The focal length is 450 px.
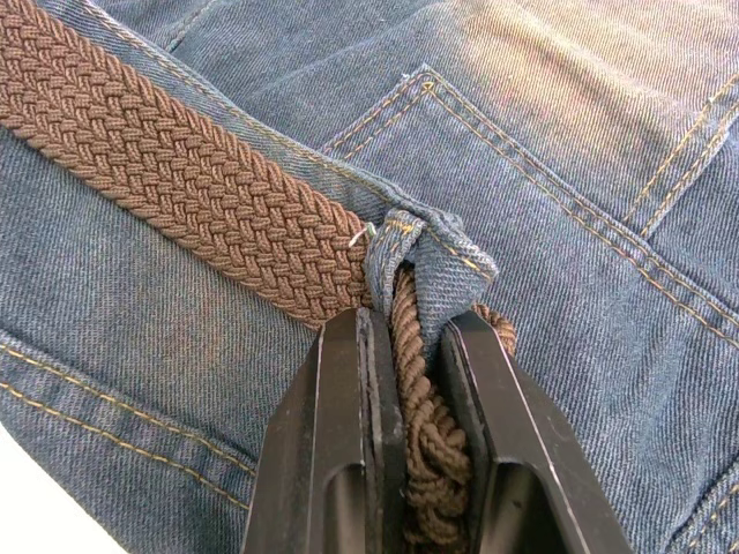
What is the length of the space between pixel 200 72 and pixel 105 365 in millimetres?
96

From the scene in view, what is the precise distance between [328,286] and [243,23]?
11.1 centimetres

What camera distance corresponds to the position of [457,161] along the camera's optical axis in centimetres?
13.1

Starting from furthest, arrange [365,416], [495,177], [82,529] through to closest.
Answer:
[495,177] → [82,529] → [365,416]

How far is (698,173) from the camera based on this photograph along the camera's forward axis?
0.126m

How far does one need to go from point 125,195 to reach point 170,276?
2.2 centimetres

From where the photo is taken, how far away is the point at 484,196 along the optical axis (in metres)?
0.125

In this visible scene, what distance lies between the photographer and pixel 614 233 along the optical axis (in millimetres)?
120

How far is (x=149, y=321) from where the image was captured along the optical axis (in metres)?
0.110

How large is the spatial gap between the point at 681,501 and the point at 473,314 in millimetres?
62

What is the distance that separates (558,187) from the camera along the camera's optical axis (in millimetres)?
127

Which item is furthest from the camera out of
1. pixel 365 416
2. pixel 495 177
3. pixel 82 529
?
pixel 495 177

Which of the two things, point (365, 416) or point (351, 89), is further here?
point (351, 89)

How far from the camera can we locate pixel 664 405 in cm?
10.2

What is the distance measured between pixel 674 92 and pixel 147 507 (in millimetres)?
183

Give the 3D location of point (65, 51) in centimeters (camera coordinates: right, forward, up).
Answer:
(-8.0, 11.8, 5.9)

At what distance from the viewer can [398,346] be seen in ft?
0.249

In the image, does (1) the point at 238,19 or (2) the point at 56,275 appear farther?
(1) the point at 238,19

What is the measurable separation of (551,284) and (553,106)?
63 millimetres

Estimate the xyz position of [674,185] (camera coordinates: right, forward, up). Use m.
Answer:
(0.086, 0.125, 0.025)

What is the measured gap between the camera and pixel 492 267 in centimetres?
8.4

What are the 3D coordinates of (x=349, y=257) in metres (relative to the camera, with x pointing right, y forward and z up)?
(-0.004, 0.097, 0.003)

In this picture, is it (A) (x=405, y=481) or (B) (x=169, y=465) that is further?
(B) (x=169, y=465)
